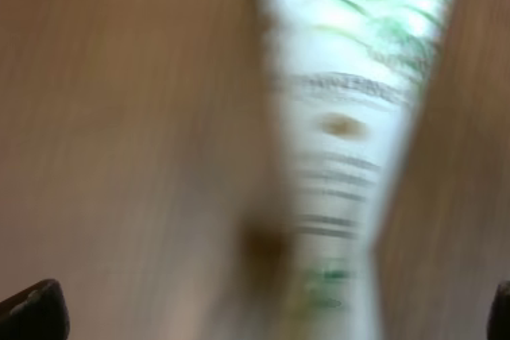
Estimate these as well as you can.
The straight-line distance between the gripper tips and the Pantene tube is 4 in.
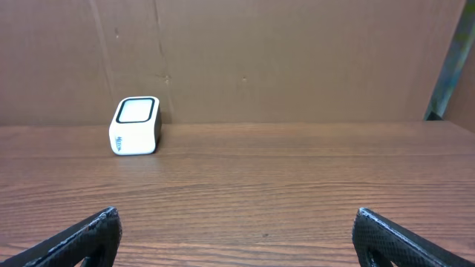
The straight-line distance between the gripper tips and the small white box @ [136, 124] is 17 in.
